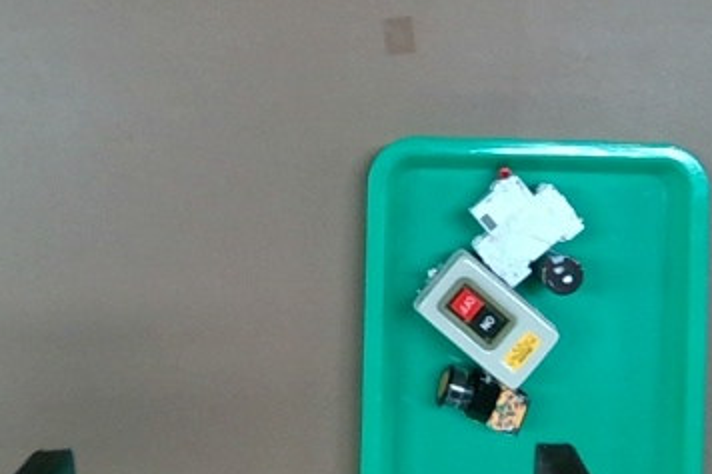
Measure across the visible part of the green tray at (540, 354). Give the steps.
True size ≈ 26.3 cm
Edge pixels: (365, 350), (705, 359)
Size in the image = sqrt((705 - 365)^2 + (359 - 350)^2) = 340 px
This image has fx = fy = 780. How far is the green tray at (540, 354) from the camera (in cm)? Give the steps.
Depth = focal length * true size / size in the image = 780 * 26.3 / 340 = 60.3 cm
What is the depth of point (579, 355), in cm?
62.0
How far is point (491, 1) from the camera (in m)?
0.63
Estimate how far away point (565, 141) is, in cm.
62.1
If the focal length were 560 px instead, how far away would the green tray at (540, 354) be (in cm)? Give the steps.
Depth = focal length * true size / size in the image = 560 * 26.3 / 340 = 43.3 cm
